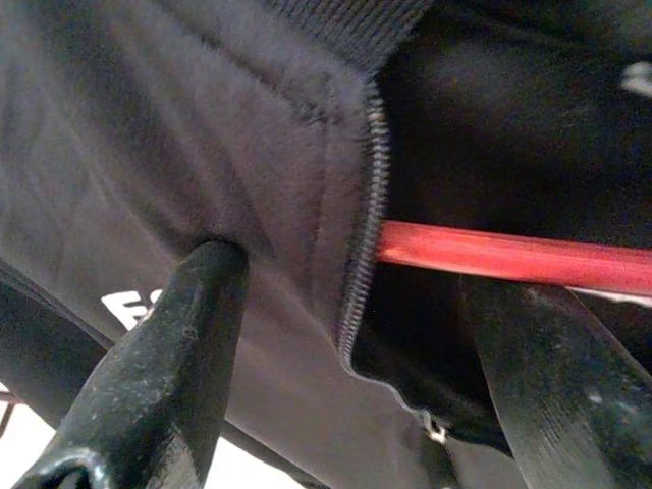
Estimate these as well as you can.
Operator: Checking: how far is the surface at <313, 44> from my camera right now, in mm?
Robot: Around 64 mm.
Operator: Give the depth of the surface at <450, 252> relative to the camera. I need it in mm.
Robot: Around 73 mm.
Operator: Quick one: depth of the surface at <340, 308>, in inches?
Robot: Around 3.5 in.
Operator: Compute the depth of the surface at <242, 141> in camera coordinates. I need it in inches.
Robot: Around 3.0 in.
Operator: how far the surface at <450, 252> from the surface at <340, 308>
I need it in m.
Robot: Around 0.027 m.
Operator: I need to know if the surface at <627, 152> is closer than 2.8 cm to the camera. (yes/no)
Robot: No.
